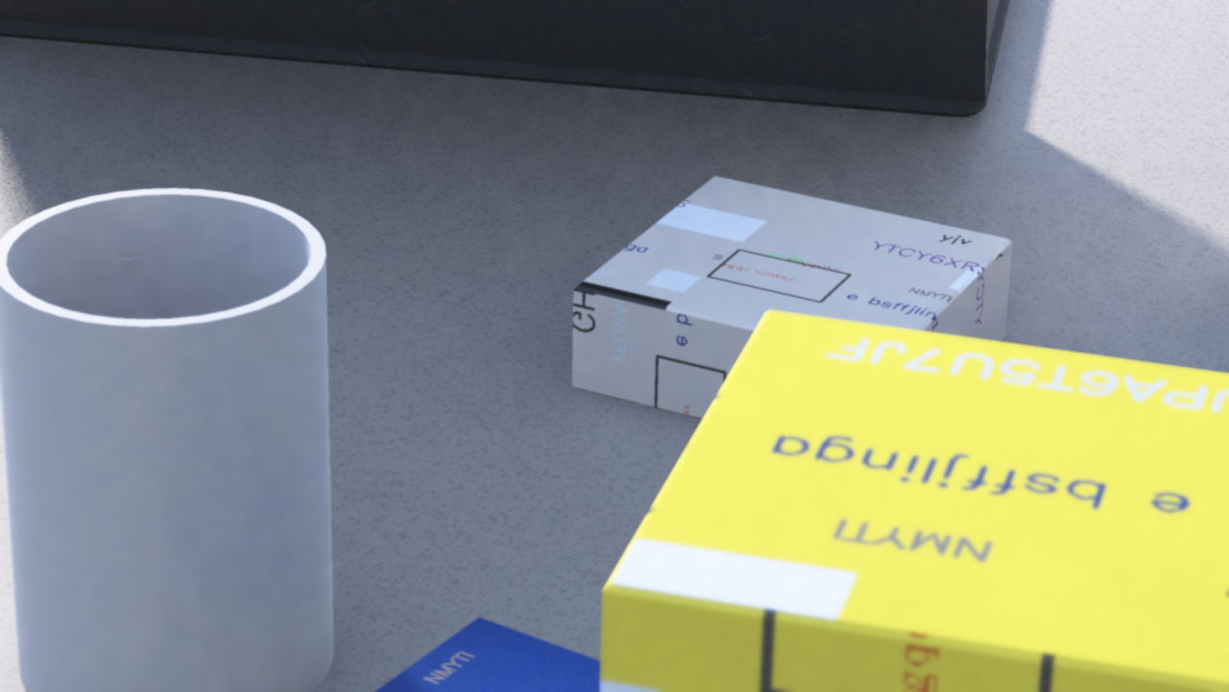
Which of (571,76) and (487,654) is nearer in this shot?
(487,654)

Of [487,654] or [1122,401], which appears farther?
[487,654]

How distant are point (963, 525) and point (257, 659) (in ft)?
1.176

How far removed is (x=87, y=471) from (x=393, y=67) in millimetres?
388

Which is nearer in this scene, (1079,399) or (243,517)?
(1079,399)

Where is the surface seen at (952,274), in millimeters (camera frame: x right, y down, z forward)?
(86, -18, 862)

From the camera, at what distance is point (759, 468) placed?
38.9cm

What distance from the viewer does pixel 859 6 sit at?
1.000 metres

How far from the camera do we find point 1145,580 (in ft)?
1.205

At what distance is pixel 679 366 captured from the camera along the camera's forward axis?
84.7cm

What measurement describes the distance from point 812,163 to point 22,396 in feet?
1.183

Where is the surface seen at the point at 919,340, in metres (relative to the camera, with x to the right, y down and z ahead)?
(0.037, -0.001, 0.420)

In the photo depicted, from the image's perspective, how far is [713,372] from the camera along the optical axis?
0.843 m

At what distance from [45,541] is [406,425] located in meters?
0.157

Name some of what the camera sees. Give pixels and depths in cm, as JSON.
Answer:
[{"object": "mug", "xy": [167, 444], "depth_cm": 68.5}]

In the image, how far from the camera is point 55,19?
1.070 metres

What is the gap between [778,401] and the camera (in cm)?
40.4

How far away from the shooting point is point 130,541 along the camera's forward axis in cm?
69.4
